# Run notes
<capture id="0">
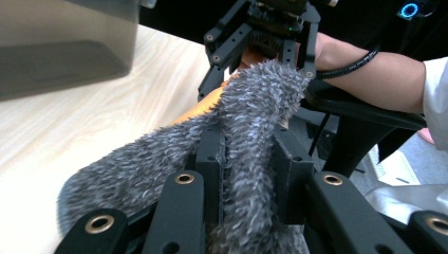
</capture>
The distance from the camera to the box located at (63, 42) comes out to 9.9 in.
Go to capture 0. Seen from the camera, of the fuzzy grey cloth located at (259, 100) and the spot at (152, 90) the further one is the spot at (152, 90).
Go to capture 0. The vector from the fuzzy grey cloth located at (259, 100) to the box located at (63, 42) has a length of 9.8 in.
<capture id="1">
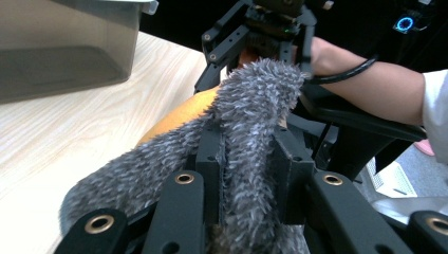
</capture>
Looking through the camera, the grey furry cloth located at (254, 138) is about 3.8 in away.
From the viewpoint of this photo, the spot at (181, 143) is 4.4 in away.
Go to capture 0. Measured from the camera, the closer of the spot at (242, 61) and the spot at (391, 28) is the spot at (242, 61).
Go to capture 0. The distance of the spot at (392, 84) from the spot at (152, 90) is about 14.4 in.
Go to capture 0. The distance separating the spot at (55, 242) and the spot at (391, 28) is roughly 56.4 in.
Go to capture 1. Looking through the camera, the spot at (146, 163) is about 4.1 in away.
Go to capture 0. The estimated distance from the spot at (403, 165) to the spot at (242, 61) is 65.3 in.
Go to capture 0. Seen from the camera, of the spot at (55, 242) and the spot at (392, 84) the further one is the spot at (392, 84).
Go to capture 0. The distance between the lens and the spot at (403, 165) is 56.8 in.
